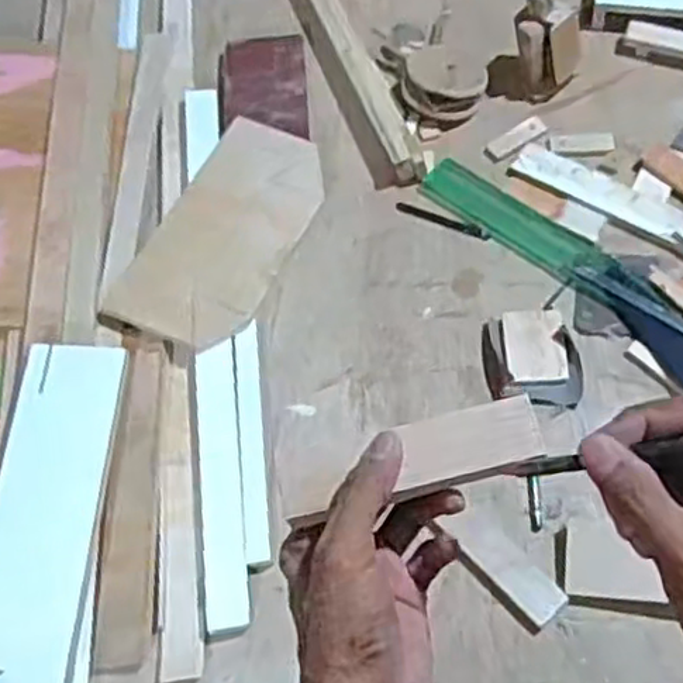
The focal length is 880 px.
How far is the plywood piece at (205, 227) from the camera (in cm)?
85.4
